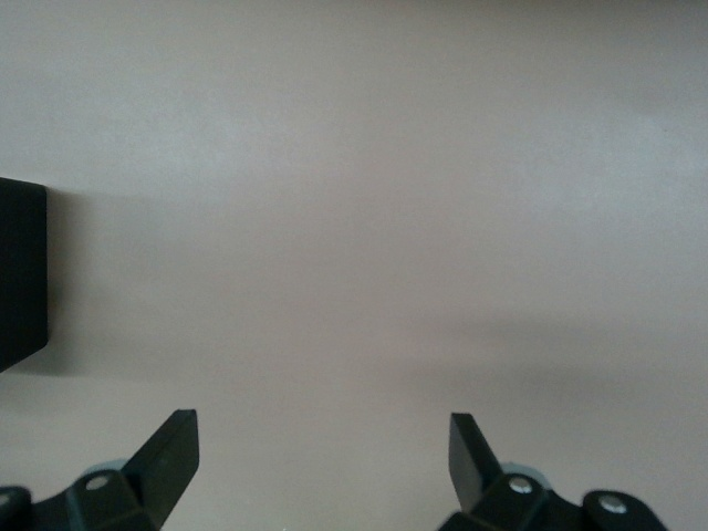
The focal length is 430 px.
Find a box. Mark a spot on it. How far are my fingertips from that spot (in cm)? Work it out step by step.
Where the fingertips would meet: pixel (328, 423), depth ~ 16.4 cm
Box: pixel (21, 277), depth ~ 51.3 cm
Ahead = object depth - fingertip depth = 51.3 - 16.4 = 34.9 cm
Right of the fingertips ~ -39.5 cm
Down from the fingertips ~ -4.8 cm
Straight-line distance = sqrt(ahead**2 + right**2 + down**2) = sqrt(34.9**2 + (-39.5)**2 + (-4.8)**2) = 52.9 cm
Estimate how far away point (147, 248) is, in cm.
56.5
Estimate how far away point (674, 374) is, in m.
0.580
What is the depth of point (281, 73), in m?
0.536
